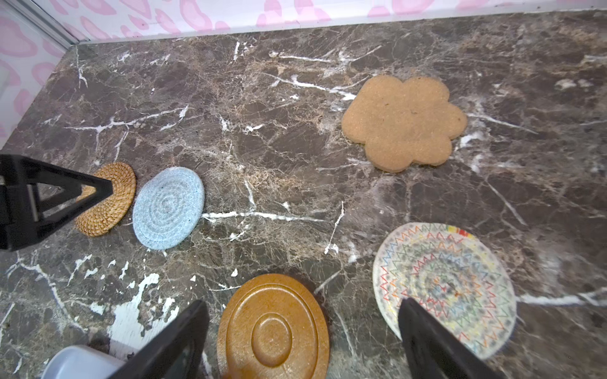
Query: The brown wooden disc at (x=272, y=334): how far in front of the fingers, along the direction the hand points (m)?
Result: 0.063
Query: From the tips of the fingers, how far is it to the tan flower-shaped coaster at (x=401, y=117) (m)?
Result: 0.223
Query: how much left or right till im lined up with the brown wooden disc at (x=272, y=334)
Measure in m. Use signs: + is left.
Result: 0.026
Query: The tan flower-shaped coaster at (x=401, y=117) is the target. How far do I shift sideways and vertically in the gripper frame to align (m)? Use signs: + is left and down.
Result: (-0.116, -0.047)
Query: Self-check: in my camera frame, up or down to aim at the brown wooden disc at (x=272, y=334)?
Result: down
